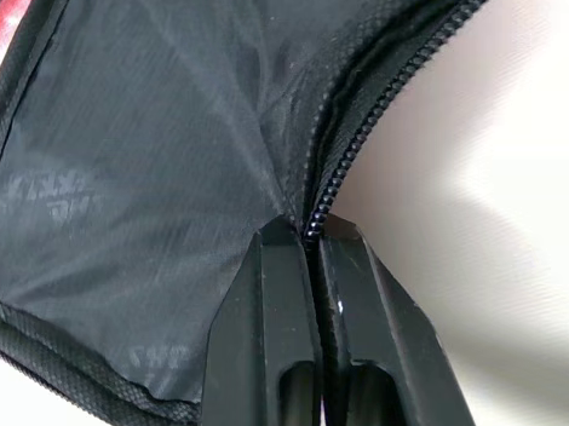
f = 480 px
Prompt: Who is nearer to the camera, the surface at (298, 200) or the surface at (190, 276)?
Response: The surface at (298, 200).

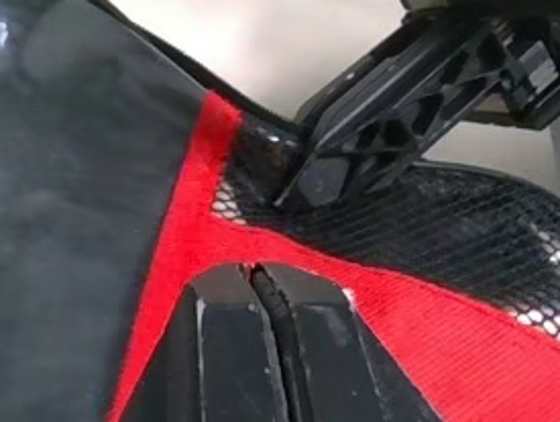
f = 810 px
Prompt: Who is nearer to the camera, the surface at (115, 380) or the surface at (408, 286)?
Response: The surface at (115, 380).

